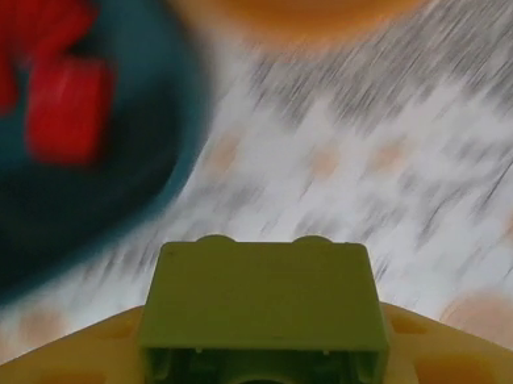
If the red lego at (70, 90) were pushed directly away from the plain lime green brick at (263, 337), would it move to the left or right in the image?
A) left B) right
A) left
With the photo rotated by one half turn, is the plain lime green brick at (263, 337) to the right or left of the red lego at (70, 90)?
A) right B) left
B) left
